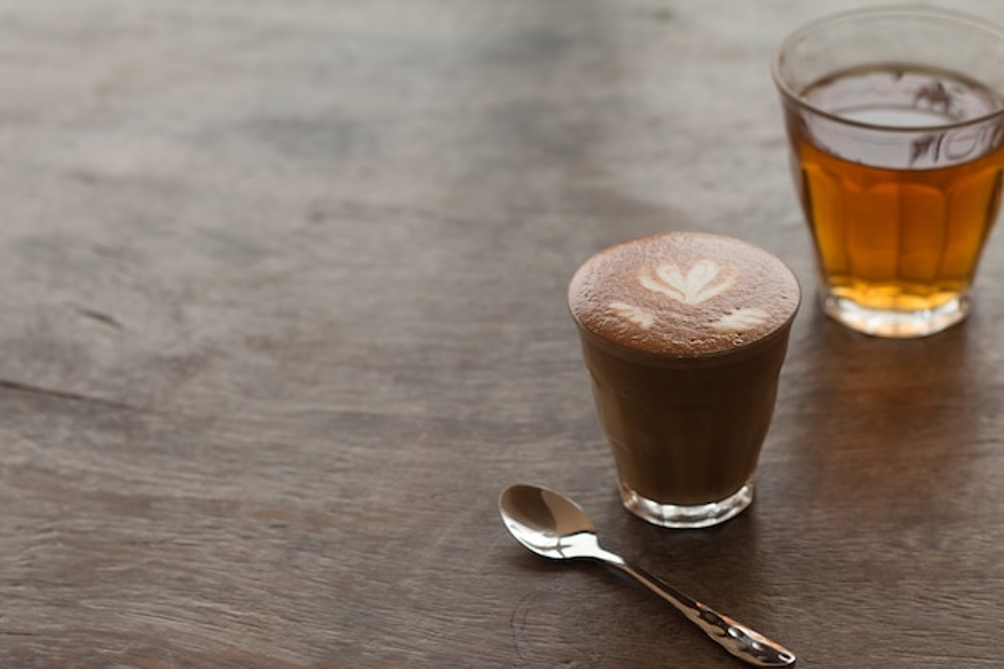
Of the coffee drink seen at 684,368 and the glass base seen at 895,318, which one is farther from the camera?
=> glass base
Give me the depth of the milk foam seen at 684,294. Give it in meters. A rough figure will do. Leave out the unit.
=> 0.70
Along its longest axis, how long is the milk foam seen at 684,294 (meters)? A rough figure will do. Leave out the unit.
=> 0.08
will need to grip the coffee drink seen at 684,368, how wide is it
Give it in meters. A rough figure will do. Leave out the unit.
=> 0.07
how long the glass base seen at 895,318 is (meters)? A rough figure will do. Leave out the unit.
=> 0.06
